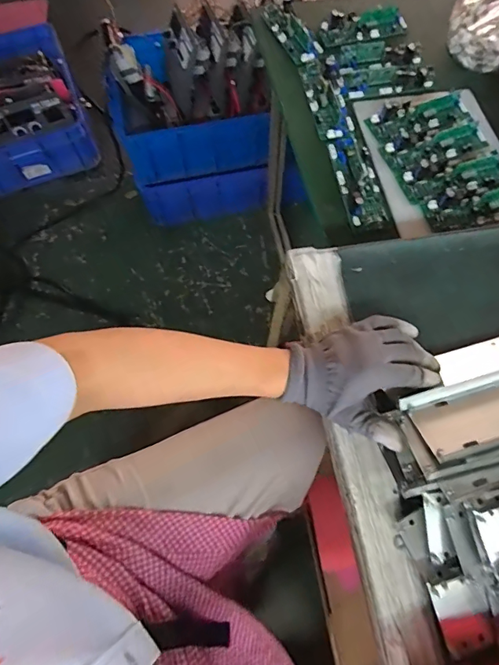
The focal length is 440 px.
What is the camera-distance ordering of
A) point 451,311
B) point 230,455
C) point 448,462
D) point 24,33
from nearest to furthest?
1. point 448,462
2. point 451,311
3. point 230,455
4. point 24,33

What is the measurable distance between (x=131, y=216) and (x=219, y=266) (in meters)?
0.354

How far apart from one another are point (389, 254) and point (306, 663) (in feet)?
3.342

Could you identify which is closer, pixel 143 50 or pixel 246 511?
pixel 246 511

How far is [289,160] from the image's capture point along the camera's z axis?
4.191ft

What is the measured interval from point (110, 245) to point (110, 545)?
1.091 meters

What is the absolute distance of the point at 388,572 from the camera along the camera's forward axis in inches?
16.86

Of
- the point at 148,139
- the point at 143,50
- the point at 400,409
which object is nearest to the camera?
the point at 400,409

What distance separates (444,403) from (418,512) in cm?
10.5

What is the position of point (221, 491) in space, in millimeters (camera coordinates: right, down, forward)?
(-32, 188, 566)

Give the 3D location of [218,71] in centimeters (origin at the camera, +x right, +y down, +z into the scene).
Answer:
(-9.0, -77.4, 120.4)

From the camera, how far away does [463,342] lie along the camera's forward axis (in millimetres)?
503

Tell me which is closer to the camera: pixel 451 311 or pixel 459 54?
pixel 451 311

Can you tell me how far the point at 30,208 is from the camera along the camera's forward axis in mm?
1442

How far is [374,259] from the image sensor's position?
0.527 m

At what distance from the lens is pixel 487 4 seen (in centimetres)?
70.6

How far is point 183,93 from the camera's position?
124.5cm

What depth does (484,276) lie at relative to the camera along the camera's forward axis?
530 mm

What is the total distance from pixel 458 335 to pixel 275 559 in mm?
790

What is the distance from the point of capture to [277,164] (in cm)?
128.7

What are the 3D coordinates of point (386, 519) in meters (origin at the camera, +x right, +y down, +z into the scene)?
(0.134, 0.175, 0.442)

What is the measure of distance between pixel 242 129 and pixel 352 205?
0.671 m

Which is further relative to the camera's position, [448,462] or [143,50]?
[143,50]
